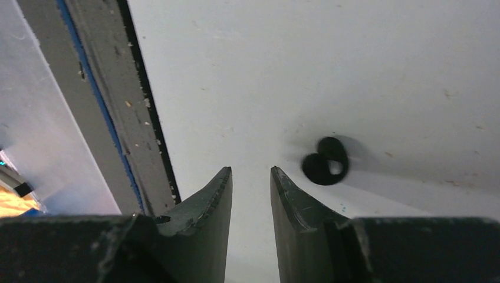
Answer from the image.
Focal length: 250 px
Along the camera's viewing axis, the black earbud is 13.1 centimetres out.
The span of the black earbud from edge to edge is 2.5 centimetres.
